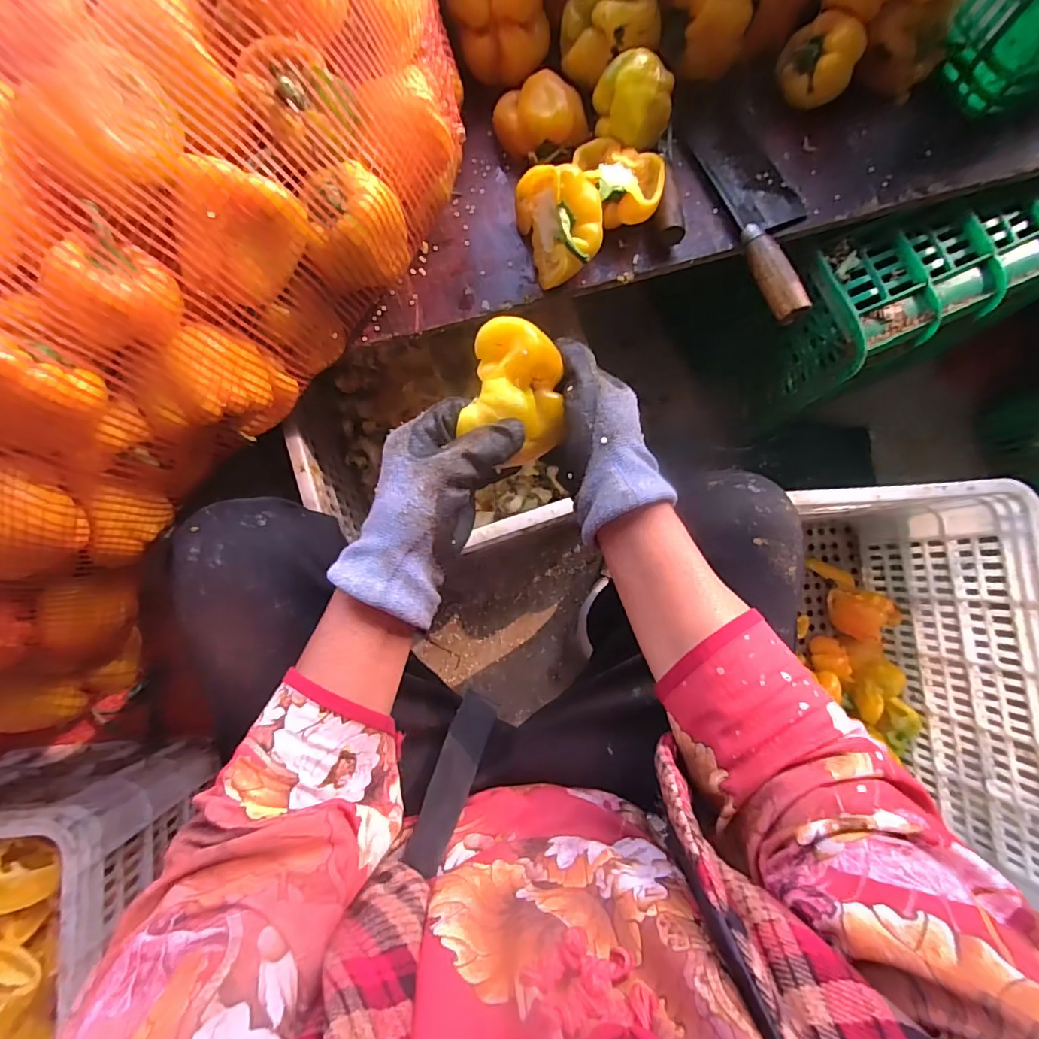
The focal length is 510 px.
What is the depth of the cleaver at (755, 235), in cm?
49.7
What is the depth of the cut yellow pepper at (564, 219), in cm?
47.6
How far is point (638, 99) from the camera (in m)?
0.452
